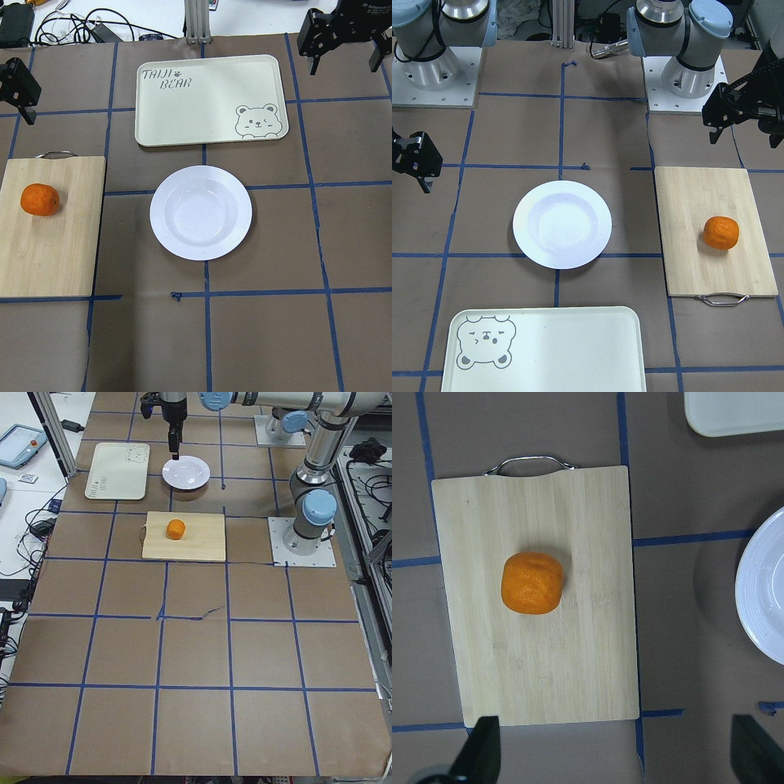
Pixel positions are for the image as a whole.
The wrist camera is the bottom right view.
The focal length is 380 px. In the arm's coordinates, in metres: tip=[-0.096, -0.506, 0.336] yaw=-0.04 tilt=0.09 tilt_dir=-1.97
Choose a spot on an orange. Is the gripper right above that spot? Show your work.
Orange: pixel (533, 581)
Going straight down, the gripper lands at: (600, 586)
Gap right in the image ≈ -0.075 m
Gap up in the image ≈ 0.017 m
Image right, in the arm's axes = (cos(yaw), sin(yaw)) = (cos(-0.04), sin(-0.04)) = (0.999, -0.040)
Image up, in the arm's axes = (-sin(yaw), cos(yaw)) = (0.040, 0.999)
Move = gap right × image right + gap up × image up = -0.075 × (0.999, -0.040) + 0.017 × (0.040, 0.999) = (-0.074, 0.020) m
Target = tip + move = (-0.096, -0.506) + (-0.074, 0.020) = (-0.170, -0.486) m
Length of the move = √((-0.074)² + 0.020²) = 0.077 m
Lined up (within 0.02 m)? 0.077 ≥ 0.02, so no
